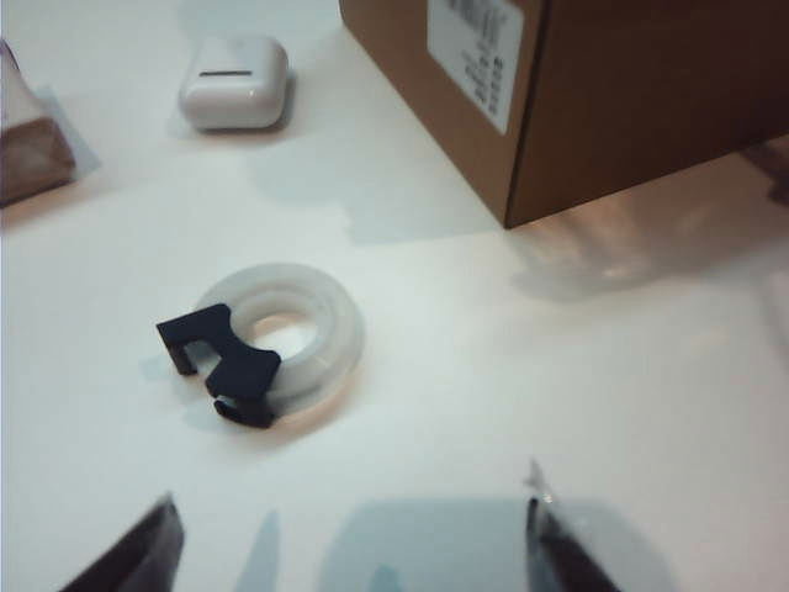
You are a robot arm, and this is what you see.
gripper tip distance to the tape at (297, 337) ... 0.092 metres
